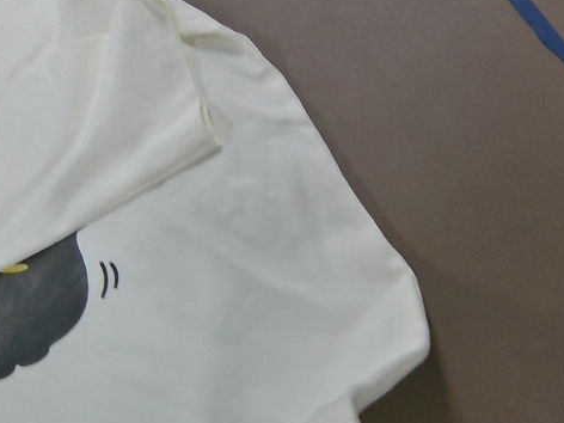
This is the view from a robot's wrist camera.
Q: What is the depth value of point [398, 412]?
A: approximately 286 mm
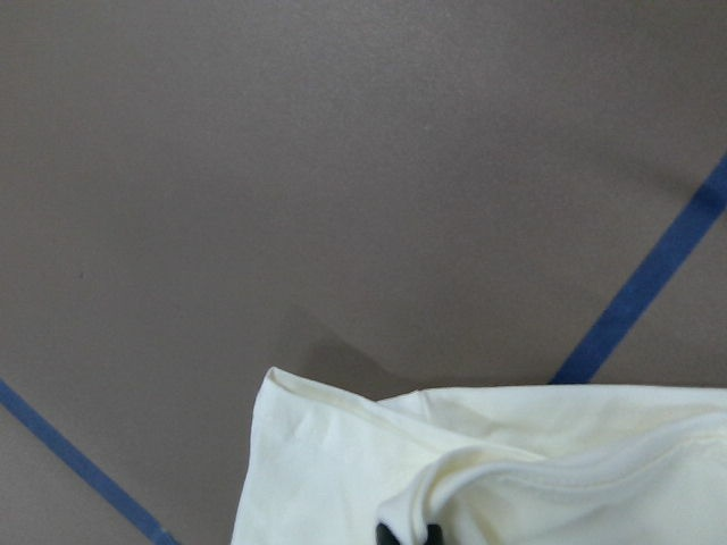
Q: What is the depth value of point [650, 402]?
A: approximately 165 mm
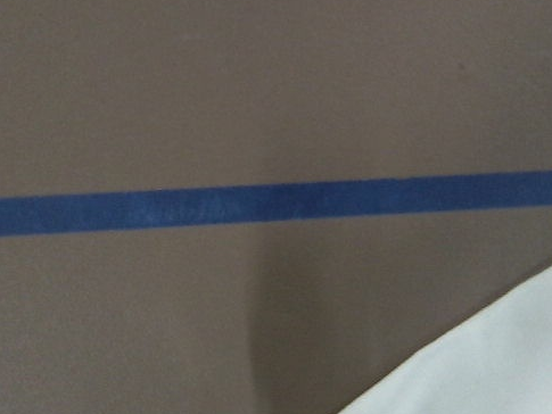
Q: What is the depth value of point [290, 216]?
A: approximately 143 mm
